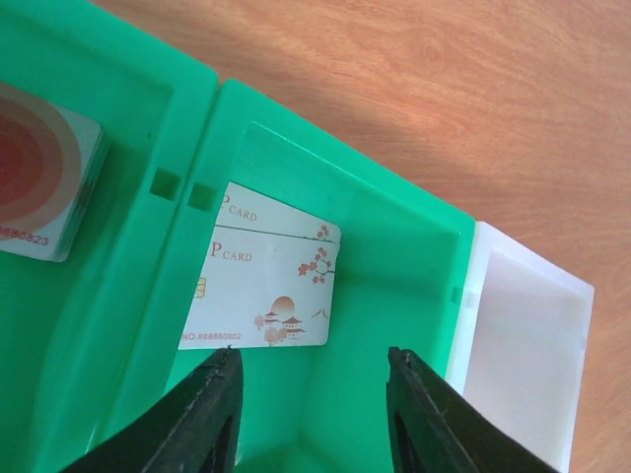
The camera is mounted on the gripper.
(1) What distance separates the point at (153, 340) from the camera?
[A] 1.8 inches [B] 7.6 inches [C] 15.6 inches [D] 3.8 inches
Solution: [D] 3.8 inches
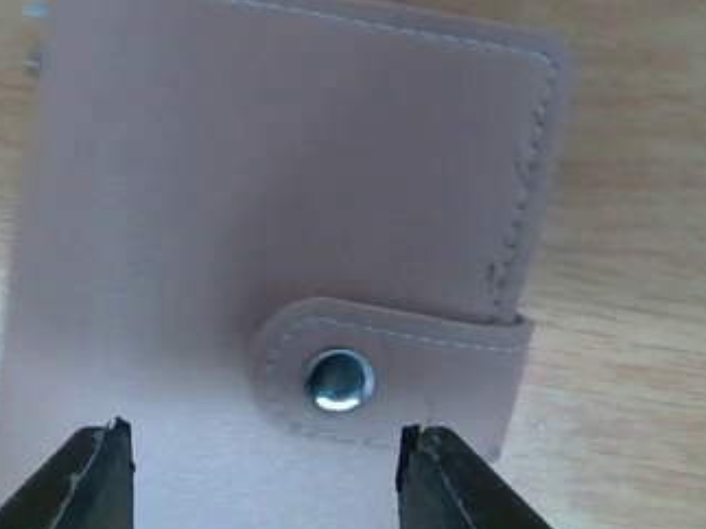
(2) What distance separates the point at (368, 40) from the camera?
[A] 4.5 inches [B] 6.7 inches
Solution: [A] 4.5 inches
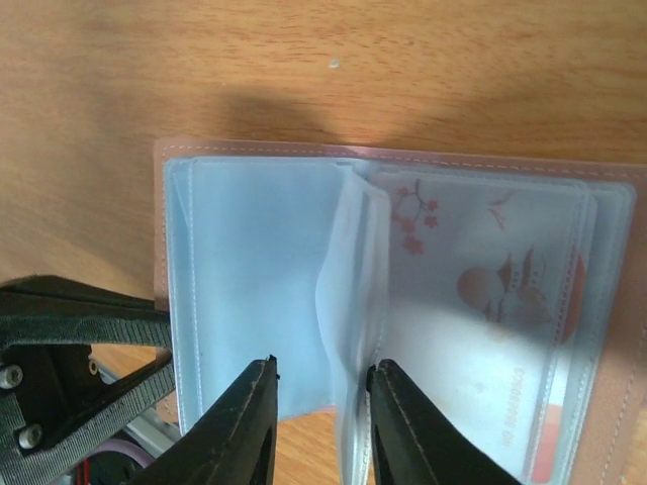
(3) What distance separates the point at (303, 115) from the camera?
[A] 3.4 inches [B] 2.0 inches [C] 5.6 inches [D] 9.2 inches
Solution: [C] 5.6 inches
